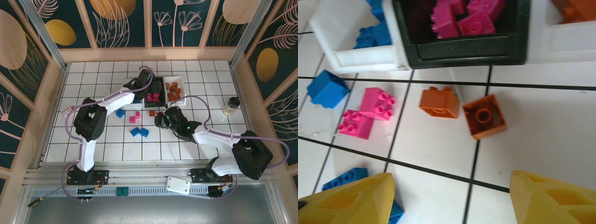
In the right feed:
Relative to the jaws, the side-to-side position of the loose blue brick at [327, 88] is 16.5 cm to the left.
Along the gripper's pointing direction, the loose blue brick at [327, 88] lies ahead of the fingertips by 16.7 cm.
